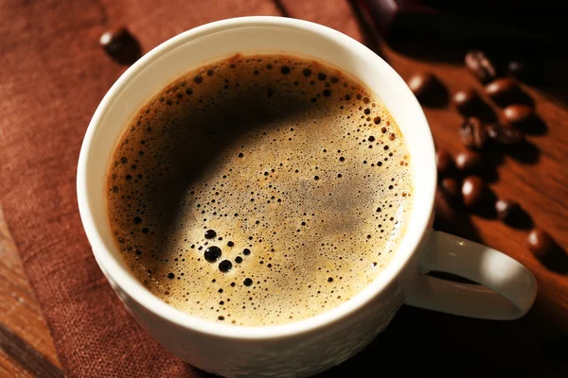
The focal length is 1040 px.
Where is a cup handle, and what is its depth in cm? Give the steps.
Pixel: (476, 267)
Edges: (419, 268), (536, 294)
Size in the image = √((536 - 419)² + (294 - 268)²) = 120 px
Real size ≈ 3.0 cm
Distance from the camera = focal length × real size / size in the image = 1040 × 3.0 / 120 = 26.0 cm
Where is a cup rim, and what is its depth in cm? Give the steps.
Pixel: (207, 325)
Edges: (79, 200), (432, 195)
Size in the image = √((432 - 79)² + (200 - 195)²) = 353 px
Real size ≈ 8.4 cm
Distance from the camera = focal length × real size / size in the image = 1040 × 8.4 / 353 = 24.7 cm
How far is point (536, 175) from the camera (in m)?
0.33
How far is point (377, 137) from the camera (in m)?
0.28
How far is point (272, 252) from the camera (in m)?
0.27
